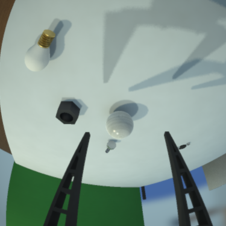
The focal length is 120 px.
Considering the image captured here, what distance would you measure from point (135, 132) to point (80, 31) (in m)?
0.193

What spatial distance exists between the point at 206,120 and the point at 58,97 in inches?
11.54

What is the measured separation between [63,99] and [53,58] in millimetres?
64

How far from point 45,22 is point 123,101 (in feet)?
0.463

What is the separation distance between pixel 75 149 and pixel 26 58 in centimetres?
24.1

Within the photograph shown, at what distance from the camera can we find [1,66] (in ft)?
0.364

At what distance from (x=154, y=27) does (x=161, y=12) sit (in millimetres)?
18

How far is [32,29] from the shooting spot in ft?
0.284

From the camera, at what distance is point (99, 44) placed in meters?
0.108

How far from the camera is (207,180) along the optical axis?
33.92 inches

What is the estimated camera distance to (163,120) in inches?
7.88

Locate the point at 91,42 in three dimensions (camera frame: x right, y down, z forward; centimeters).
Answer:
(-2.4, -7.1, 10.6)

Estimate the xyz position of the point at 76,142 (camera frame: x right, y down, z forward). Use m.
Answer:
(-0.084, 0.066, 0.254)

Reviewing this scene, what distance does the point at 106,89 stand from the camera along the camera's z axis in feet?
0.495

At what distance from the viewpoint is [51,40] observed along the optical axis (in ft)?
0.284

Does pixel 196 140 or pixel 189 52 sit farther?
pixel 196 140

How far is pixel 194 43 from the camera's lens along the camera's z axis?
0.096 meters

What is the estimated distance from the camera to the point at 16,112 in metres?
0.181

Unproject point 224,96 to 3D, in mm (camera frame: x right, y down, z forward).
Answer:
(208, -32, 151)
